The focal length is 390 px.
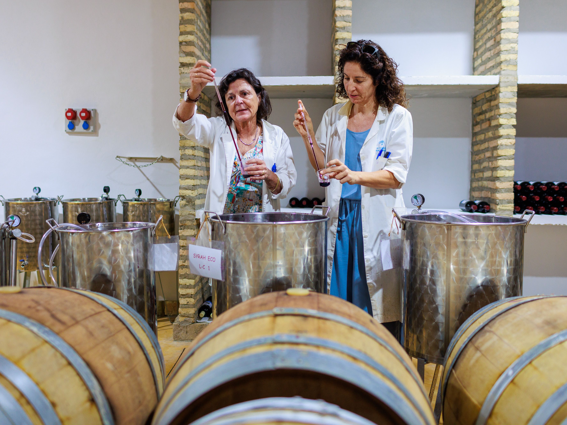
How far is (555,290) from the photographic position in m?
3.55

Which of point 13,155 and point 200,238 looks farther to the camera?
point 13,155

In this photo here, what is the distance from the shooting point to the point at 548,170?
11.6 ft

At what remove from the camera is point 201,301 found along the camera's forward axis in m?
3.17

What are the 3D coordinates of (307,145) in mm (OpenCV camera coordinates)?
(127, -354, 2049)

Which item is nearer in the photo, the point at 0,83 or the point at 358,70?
the point at 358,70

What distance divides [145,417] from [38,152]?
3709 millimetres

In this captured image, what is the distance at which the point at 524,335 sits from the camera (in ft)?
2.73

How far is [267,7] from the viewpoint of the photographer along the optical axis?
354 centimetres

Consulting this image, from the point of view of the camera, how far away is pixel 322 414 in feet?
1.81

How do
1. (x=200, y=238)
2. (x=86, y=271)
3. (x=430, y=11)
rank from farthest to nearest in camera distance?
(x=430, y=11), (x=200, y=238), (x=86, y=271)

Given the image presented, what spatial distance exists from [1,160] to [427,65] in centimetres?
416

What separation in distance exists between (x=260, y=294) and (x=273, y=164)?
130 cm

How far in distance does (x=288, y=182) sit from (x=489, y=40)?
2180 millimetres

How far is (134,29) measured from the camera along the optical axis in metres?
3.56

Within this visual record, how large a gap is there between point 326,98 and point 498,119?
142 cm

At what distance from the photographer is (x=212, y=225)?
121 cm

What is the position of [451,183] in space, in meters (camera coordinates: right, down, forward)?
(1.53, -0.26, 3.55)

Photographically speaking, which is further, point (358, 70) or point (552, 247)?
point (552, 247)

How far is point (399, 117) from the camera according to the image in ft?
6.28

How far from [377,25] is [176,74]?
1897 mm

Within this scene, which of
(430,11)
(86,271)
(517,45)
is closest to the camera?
(86,271)

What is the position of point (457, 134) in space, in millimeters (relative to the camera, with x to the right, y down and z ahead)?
(1572, -705, 3530)
